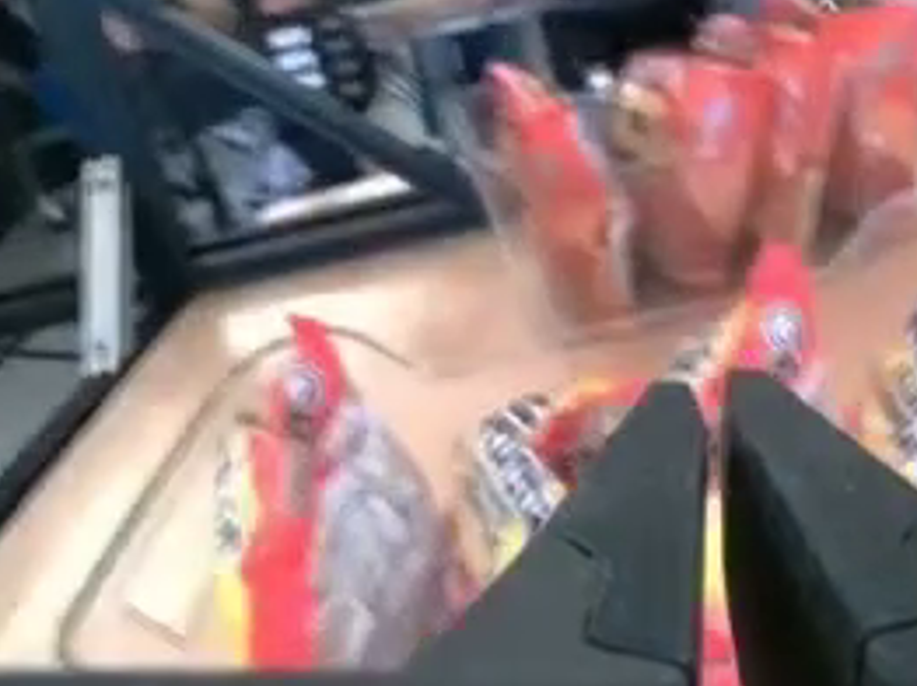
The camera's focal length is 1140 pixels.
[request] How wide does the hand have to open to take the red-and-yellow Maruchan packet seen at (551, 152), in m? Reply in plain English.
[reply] The physical width of the red-and-yellow Maruchan packet seen at (551, 152) comes out to 0.049m.
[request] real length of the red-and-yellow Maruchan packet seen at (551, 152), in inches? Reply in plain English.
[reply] Judging from the image, the red-and-yellow Maruchan packet seen at (551, 152) is about 5.5in long.
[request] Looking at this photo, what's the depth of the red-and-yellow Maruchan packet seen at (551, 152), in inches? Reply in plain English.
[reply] The red-and-yellow Maruchan packet seen at (551, 152) is at a depth of 21.9in.
